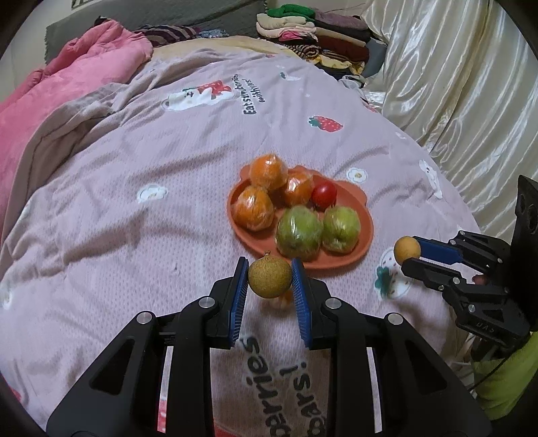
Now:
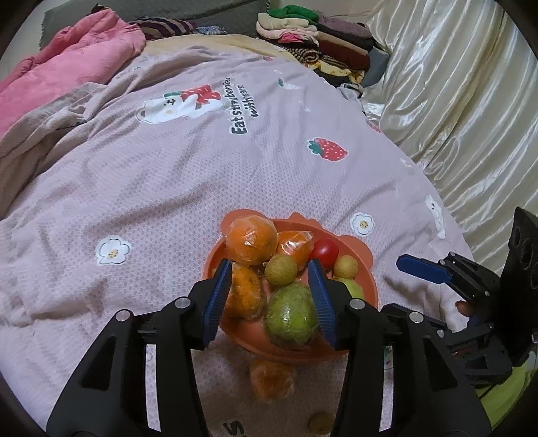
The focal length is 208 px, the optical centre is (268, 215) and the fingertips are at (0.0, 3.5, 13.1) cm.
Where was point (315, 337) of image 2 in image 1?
[319, 244]
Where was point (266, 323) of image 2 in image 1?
[277, 232]
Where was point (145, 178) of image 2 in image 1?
[178, 145]
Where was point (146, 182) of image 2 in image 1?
[178, 147]
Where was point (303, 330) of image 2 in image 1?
[308, 233]
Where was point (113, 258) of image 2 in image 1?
[153, 197]
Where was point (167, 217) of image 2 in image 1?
[197, 169]
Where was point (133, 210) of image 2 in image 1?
[171, 163]
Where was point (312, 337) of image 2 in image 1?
[317, 242]
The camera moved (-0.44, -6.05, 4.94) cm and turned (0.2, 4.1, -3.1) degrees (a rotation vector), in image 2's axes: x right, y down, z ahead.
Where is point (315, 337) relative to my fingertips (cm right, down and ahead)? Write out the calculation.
In image 1: (319, 244)
Lens distortion: too large to triangulate
Estimated depth ≈ 13.0 cm
Right of the camera ≈ 3.4 cm
Down from the camera ≈ 8.9 cm
Offset = (right, down, depth) - fingertips = (3.4, 8.9, 13.0) - (0.0, 3.5, 13.1) = (3.4, 5.4, -0.1) cm
If I closed now, would that point be between the fingertips? no
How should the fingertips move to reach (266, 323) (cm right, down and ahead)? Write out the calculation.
In image 1: (277, 232)
Lens distortion: too large to triangulate
Estimated depth ≈ 13.3 cm
Right of the camera ≈ -0.2 cm
Down from the camera ≈ 7.7 cm
Offset = (right, down, depth) - fingertips = (-0.2, 7.7, 13.3) - (0.0, 3.5, 13.1) = (-0.2, 4.2, 0.2) cm
If I closed now, would that point be between the fingertips? no
